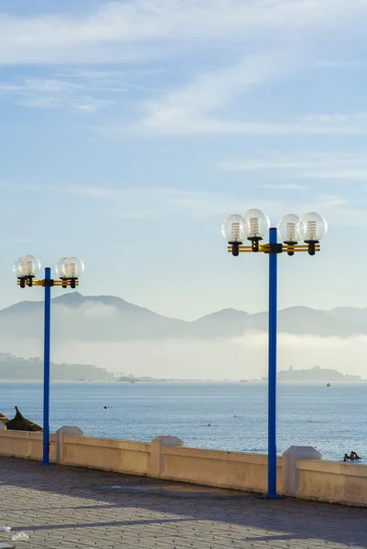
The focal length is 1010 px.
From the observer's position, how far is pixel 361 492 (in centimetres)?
1348

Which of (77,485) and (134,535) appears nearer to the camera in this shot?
(134,535)

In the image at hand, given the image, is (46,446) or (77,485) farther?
(46,446)

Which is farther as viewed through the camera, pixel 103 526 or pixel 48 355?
pixel 48 355

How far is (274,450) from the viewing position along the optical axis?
47.2ft

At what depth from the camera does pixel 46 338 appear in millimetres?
19266

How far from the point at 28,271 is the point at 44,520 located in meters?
7.42

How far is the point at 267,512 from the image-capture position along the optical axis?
42.9 feet

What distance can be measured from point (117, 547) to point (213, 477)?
5495 millimetres

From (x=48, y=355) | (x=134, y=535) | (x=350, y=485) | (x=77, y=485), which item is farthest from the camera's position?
(x=48, y=355)

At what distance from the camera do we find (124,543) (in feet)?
35.7

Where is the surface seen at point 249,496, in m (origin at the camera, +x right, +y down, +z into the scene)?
(0.96, 3.24, 14.73)

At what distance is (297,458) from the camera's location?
14625 millimetres

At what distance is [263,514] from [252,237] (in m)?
4.10

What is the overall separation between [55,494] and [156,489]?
1.60 m

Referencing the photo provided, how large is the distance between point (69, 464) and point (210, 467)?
4082 millimetres

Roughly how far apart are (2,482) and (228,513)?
4.89m

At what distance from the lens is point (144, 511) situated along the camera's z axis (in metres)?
13.3

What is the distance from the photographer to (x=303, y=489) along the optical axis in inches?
567

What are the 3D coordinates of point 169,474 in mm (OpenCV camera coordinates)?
(-227, 3306, 16688)

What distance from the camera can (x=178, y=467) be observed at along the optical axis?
16578 mm

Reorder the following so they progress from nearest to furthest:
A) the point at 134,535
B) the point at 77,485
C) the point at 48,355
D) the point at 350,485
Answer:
the point at 134,535
the point at 350,485
the point at 77,485
the point at 48,355

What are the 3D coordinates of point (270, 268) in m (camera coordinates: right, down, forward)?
(1.29, -0.09, 15.02)
